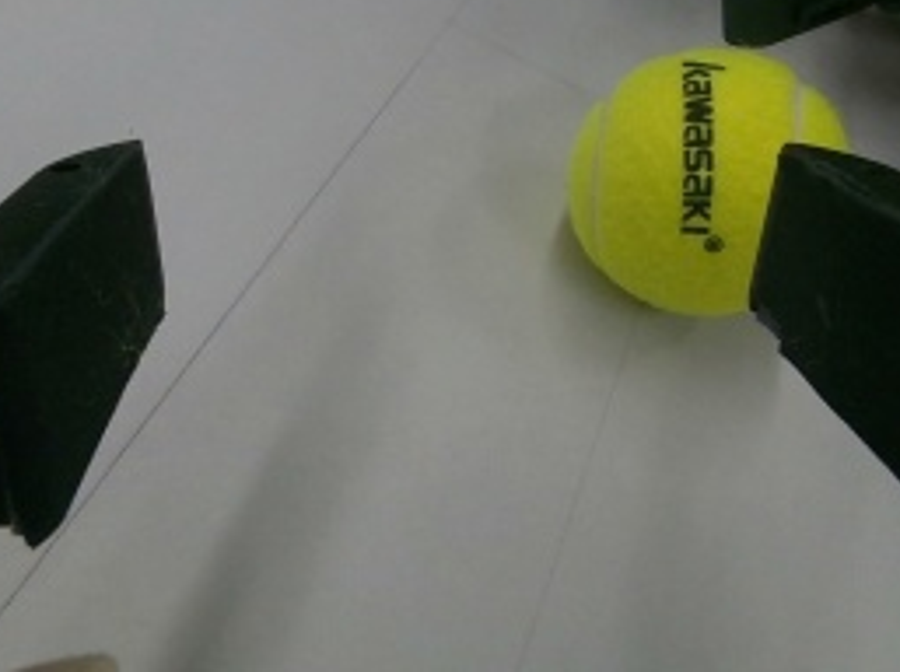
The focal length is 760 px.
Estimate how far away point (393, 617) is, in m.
0.15
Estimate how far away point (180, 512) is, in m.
0.15
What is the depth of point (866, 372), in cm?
8.6
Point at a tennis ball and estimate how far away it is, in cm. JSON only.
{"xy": [684, 134], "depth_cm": 16.7}
